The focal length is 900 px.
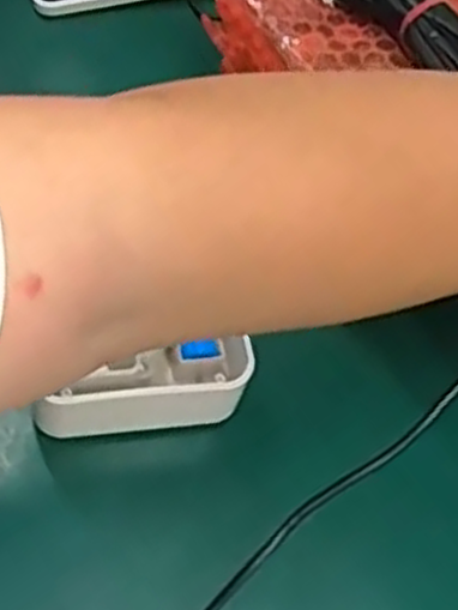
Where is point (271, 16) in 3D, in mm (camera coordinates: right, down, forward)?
(22, -146, 446)

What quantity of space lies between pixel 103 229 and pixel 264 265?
55 millimetres

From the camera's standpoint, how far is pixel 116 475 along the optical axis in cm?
43.7

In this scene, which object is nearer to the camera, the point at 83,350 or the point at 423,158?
the point at 83,350

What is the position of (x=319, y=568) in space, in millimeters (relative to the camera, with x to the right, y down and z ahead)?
(37, 110, 406)

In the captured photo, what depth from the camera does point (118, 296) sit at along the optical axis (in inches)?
9.57

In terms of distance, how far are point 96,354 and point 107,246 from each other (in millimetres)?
44

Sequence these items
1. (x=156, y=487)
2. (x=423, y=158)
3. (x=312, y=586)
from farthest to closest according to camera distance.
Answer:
(x=156, y=487), (x=312, y=586), (x=423, y=158)

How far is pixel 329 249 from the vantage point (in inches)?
10.61

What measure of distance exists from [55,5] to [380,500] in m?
0.344

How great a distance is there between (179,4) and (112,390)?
0.294 m

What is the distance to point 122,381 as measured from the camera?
38.4cm

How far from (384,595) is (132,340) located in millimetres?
200

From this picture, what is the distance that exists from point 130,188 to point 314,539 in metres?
0.230

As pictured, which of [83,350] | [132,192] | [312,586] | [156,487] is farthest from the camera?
[156,487]

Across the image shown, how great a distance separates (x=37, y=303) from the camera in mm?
226

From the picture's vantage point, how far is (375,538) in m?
0.414

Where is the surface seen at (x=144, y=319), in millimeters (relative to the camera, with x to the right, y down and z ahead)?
(-24, 4, 260)

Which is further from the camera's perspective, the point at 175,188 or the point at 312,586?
the point at 312,586

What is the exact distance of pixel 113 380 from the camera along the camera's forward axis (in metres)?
0.384

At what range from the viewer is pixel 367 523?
1.365 feet

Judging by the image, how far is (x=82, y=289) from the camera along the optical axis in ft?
0.766
